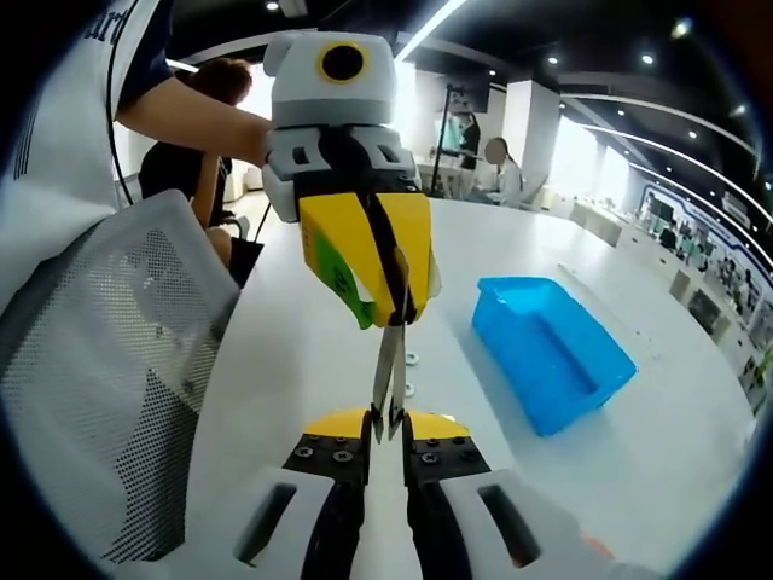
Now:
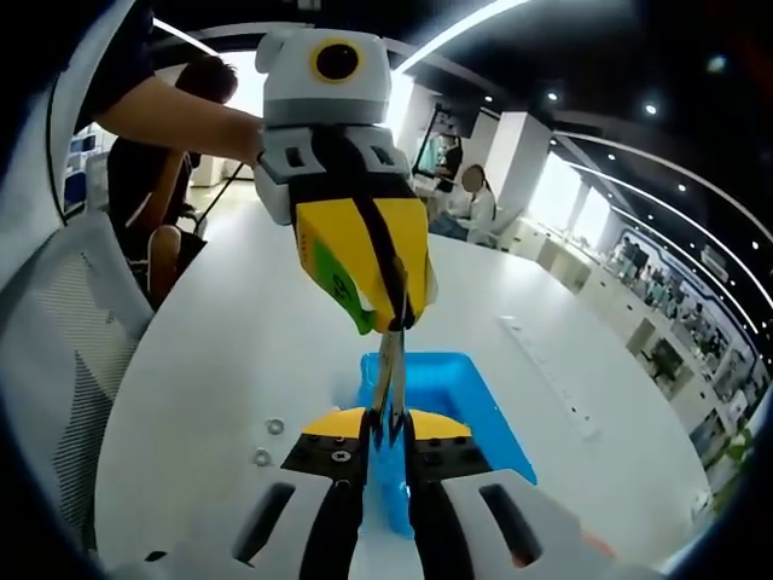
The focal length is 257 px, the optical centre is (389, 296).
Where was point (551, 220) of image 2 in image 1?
[575, 185]
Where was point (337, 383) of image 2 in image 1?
[452, 318]
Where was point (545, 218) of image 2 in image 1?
[569, 183]
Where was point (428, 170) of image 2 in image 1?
[452, 150]
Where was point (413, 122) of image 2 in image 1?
[428, 105]
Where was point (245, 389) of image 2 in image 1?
[370, 334]
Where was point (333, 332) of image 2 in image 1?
hidden
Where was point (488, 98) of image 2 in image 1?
[492, 72]
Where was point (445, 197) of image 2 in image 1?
[470, 175]
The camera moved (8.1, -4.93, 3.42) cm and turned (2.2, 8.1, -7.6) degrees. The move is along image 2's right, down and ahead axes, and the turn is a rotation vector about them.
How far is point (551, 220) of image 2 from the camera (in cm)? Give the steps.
Match in image 1: (575, 185)
Lens distortion: too large to triangulate
Depth ≈ 394.5 cm
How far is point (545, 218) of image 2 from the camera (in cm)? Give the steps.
Match in image 1: (569, 183)
Lens distortion: too large to triangulate
Depth ≈ 391.6 cm
